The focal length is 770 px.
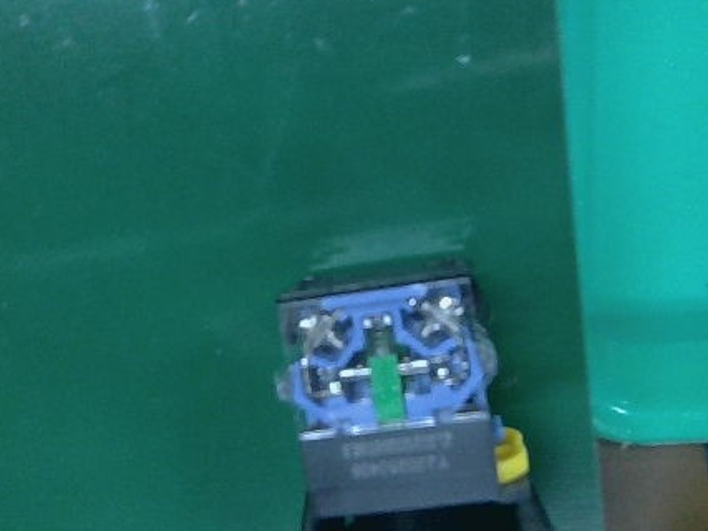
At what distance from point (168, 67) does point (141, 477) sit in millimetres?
81

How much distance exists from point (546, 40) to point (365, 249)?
51 millimetres

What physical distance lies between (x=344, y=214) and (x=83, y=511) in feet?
0.263

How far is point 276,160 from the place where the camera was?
145mm

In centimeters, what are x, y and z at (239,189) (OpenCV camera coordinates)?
(-2.2, -1.4, 14.6)

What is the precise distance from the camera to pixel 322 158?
5.70 inches

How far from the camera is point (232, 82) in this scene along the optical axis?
0.466ft

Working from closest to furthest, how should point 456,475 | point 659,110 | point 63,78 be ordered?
1. point 456,475
2. point 63,78
3. point 659,110

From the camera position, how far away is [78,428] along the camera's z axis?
0.155 m

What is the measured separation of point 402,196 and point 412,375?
3.8 cm

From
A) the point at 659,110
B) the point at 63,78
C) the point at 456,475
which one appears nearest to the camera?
the point at 456,475

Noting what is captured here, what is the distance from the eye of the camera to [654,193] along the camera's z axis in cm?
24.0

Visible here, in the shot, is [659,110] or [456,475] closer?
[456,475]

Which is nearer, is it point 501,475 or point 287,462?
point 501,475

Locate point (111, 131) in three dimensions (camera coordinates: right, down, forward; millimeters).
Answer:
(-45, -25, 144)

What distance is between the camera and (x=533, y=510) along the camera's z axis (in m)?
0.130

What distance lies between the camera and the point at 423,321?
0.416 feet

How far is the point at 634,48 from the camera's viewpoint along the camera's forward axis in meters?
0.233

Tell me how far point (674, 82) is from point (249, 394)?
16.6cm

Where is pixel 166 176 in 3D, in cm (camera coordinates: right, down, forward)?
(-3.5, -1.7, 14.5)

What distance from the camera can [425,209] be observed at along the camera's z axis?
5.77 inches

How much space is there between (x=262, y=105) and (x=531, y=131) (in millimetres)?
50

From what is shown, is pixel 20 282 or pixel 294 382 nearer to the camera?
pixel 294 382
